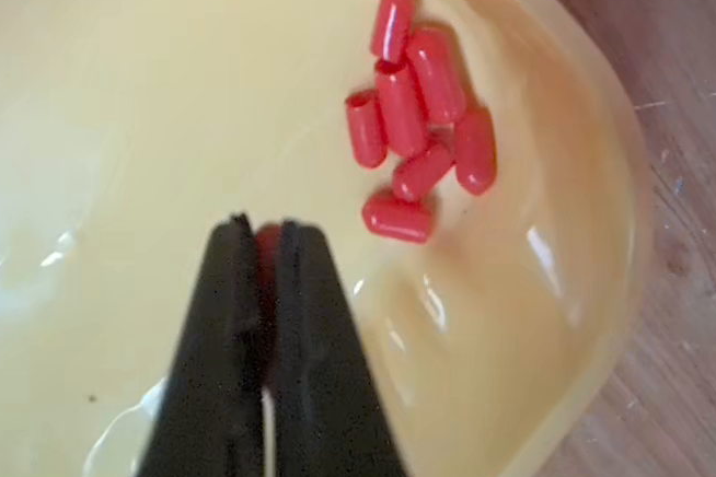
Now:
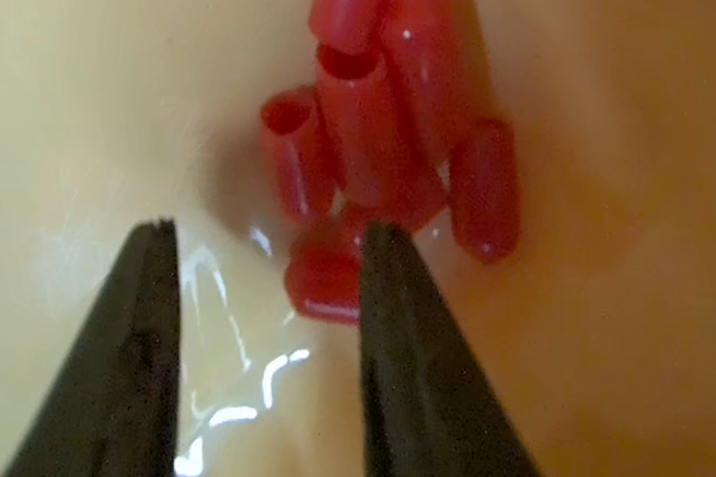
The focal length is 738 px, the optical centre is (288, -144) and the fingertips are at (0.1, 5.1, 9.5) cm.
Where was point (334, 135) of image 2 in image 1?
[386, 118]
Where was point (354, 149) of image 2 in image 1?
[399, 125]
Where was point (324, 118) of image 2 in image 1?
[381, 106]
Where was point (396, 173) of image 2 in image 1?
[422, 141]
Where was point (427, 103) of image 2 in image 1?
[434, 98]
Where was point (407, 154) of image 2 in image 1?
[426, 130]
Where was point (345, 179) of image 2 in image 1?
[394, 145]
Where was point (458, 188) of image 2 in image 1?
[457, 150]
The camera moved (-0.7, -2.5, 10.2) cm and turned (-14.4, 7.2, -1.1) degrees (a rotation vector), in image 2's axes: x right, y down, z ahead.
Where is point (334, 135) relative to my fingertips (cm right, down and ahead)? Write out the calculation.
Match in image 1: (386, 118)
Lens distortion: small
Corrected for the turn = (386, 118) rotated by (14.4, -7.2, 1.1) degrees = (286, -78)
Parallax in y = -78 − 135 = -213 px
Pixels from centre = -78 − (-144) = 66 px
Depth = (focal length × move down − pixels from centre × move ahead) ÷ parallax = (738 × (-2.5) − 66 × 10.2) ÷ (-213) = (-1845 − 673.2) ÷ (-213) = -2518.2 ÷ (-213) = 11.8 cm
Right of the camera ≈ 0.7 cm
Down from the camera ≈ 4.2 cm
Offset = (right, down, depth) − fingertips = (0.7, 4.2, 11.8) − (0.1, 5.1, 9.5) = (0.6, -0.9, 2.3) cm
Would the fingertips close on that exact spot? no
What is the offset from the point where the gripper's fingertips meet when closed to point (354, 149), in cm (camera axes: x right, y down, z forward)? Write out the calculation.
Match in image 1: (399, 125)
Lens distortion: small
Corrected for the turn = (399, 125) rotated by (14.4, -7.2, 1.1) degrees = (298, -72)
Parallax in y = -72 − 149 = -221 px
Pixels from centre = -72 − (-144) = 72 px
Depth = (focal length × move down − pixels from centre × move ahead) ÷ parallax = (738 × (-2.5) − 72 × 10.2) ÷ (-221) = (-1845 − 734.4) ÷ (-221) = -2579.4 ÷ (-221) = 11.7 cm
Right of the camera ≈ 1.0 cm
Down from the camera ≈ 4.3 cm
Offset = (right, down, depth) − fingertips = (1.0, 4.3, 11.7) − (0.1, 5.1, 9.5) = (0.9, -0.8, 2.2) cm
Would the fingertips close on that exact spot? no
